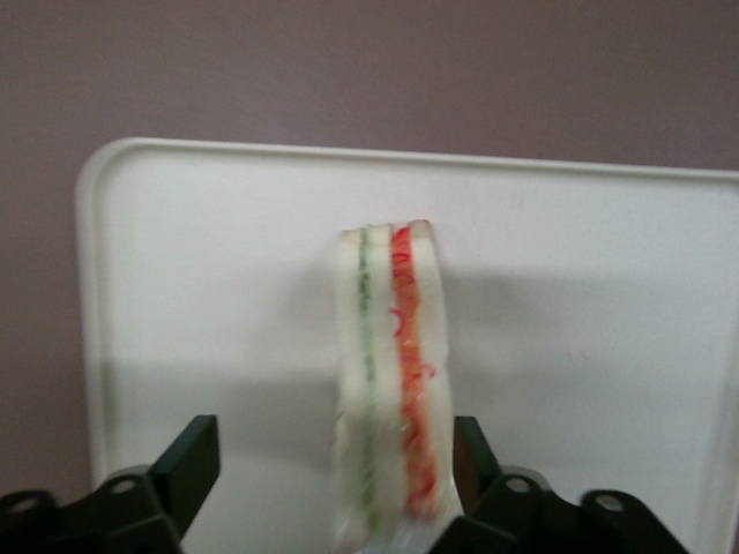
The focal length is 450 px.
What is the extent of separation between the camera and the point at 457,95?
0.767 feet

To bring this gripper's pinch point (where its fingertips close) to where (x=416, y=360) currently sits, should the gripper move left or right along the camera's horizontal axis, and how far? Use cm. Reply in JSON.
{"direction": "right", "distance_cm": 3.1}

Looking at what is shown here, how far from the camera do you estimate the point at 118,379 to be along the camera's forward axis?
25.7cm

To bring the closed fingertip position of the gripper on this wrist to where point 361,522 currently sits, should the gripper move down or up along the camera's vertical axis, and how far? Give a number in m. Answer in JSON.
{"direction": "down", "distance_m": 0.039}

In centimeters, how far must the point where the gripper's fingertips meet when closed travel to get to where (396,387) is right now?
3.2

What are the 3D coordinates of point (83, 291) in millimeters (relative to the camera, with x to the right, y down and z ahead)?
(-162, 5, 249)

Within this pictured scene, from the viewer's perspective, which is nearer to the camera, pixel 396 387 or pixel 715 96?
pixel 396 387

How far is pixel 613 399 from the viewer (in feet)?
0.861

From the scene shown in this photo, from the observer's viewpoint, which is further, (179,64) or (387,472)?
(179,64)

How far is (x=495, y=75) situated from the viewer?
23.3cm

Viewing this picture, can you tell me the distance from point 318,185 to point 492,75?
108mm

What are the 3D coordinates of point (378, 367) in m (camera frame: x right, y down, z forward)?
(0.002, 0.036, 0.189)

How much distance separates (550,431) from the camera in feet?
0.869

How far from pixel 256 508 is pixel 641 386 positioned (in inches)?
9.48

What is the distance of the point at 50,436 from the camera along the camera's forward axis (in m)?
0.264

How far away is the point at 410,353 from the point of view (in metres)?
0.191

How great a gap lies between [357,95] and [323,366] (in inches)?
5.88

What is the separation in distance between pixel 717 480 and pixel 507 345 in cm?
15.8

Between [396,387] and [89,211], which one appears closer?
[396,387]

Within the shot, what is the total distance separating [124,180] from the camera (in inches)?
9.39

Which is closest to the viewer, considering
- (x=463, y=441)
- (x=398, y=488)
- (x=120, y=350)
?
(x=463, y=441)

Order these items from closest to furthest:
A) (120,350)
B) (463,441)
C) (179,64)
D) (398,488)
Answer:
(463,441) < (398,488) < (179,64) < (120,350)

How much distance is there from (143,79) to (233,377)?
168 mm

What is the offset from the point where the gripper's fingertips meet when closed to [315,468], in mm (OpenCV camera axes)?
(-22, 58, 104)

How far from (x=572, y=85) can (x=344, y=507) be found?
0.231 meters

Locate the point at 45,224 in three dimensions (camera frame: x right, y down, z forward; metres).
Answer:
(-0.179, -0.032, 0.243)

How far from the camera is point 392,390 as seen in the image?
183mm
